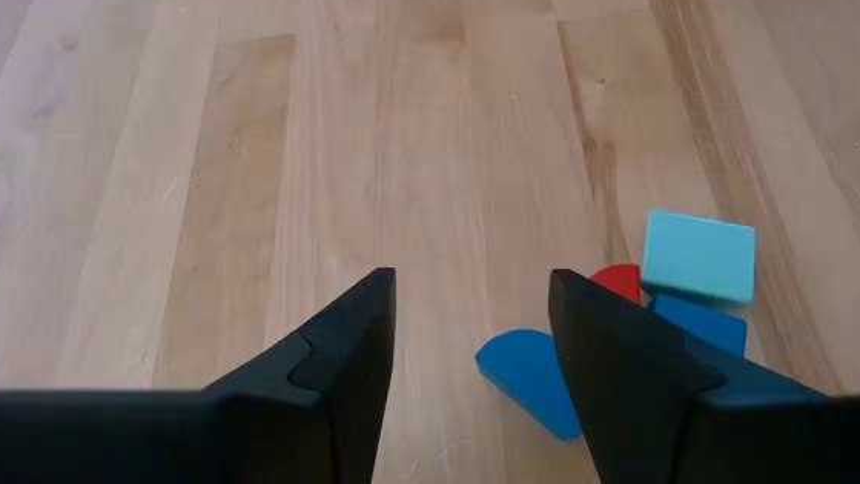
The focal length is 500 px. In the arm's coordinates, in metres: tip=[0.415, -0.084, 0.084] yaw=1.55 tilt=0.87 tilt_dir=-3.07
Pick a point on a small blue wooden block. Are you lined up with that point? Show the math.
Small blue wooden block: pixel (714, 324)
Going straight down, the gripper lands at: (480, 363)
Offset right in the picture ≈ 0.077 m
Offset up in the picture ≈ 0.010 m
Picture right, in the arm's axes = (cos(yaw), sin(yaw)) = (cos(1.55), sin(1.55)) = (0.021, 1.000)
Picture up, in the arm's axes = (-sin(yaw), cos(yaw)) = (-1.000, 0.021)
Move = offset right × picture right + offset up × picture up = 0.077 × (0.021, 1.000) + 0.010 × (-1.000, 0.021) = (-0.008, 0.077) m
New position = tip + move = (0.415, -0.084) + (-0.008, 0.077) = (0.407, -0.007) m
Length of the move = √((-0.008)² + 0.077²) = 0.077 m
Lined up (within 0.02 m)? 0.077 ≥ 0.02, so no
